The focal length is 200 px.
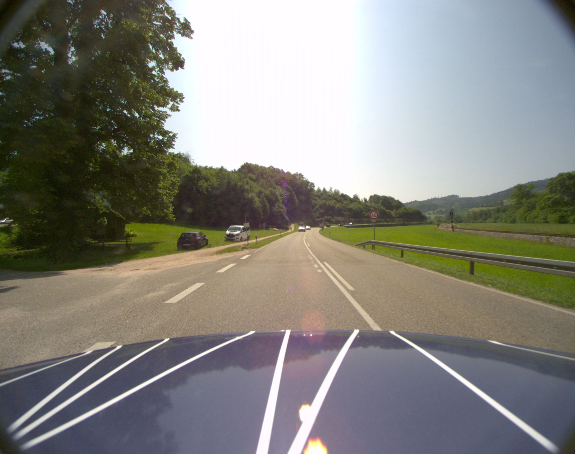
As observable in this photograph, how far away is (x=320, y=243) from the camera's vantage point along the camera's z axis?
65.4 feet

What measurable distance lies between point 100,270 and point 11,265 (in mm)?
4027

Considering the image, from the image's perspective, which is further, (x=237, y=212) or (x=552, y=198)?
(x=552, y=198)

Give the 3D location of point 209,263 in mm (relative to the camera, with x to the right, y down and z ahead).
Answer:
(-4171, 1789, 10597)

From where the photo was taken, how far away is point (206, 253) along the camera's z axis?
14408 millimetres

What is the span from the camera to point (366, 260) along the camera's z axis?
10.2m

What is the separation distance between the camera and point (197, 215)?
174 feet

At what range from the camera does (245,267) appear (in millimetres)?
8924

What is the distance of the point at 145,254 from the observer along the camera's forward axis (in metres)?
13.7

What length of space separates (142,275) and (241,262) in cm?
407

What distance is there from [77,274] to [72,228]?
902 centimetres

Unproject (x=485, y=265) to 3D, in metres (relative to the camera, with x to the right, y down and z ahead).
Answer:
(5.58, 1.03, 5.70)

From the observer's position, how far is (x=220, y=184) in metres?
52.4

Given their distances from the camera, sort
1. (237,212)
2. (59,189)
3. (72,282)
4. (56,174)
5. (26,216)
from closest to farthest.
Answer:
1. (72,282)
2. (26,216)
3. (56,174)
4. (59,189)
5. (237,212)

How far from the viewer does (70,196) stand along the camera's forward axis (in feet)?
45.2

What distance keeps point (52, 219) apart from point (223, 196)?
141 ft

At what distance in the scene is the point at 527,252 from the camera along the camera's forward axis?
44.8 feet

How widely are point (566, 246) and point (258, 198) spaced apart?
63.2 metres

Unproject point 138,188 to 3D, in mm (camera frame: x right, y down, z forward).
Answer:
(-12828, -3462, 17318)

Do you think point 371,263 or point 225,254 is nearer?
point 371,263

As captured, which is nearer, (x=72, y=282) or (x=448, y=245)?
(x=72, y=282)

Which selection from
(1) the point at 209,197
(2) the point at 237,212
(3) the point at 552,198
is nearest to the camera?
(1) the point at 209,197

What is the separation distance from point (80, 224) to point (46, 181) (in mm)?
3660
